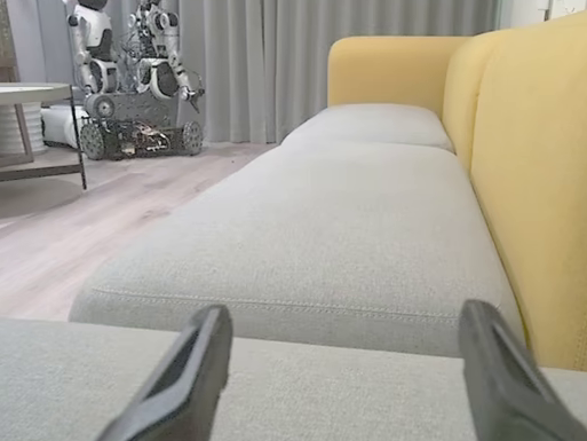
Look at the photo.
### Order the spot at (133, 219) and the spot at (410, 44) by distance to the camera: which is closest? Format: JSON
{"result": "spot at (133, 219)"}

### How much distance separates the camera from the spot at (311, 73) in meters? Format: JSON
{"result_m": 3.80}

### Give me the depth of the spot at (292, 111). Measure in meters. Format: JSON
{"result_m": 3.88}

### Work out how far the spot at (324, 251) is from the camera's viewpoint. Measure in meters. Format: JSON
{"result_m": 0.73}

### How far is the spot at (562, 204) from me, looking through this camera in meters? Format: JSON
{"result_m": 0.59}

### depth of the spot at (459, 283)
Measure in meters. Format: JSON
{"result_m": 0.67}

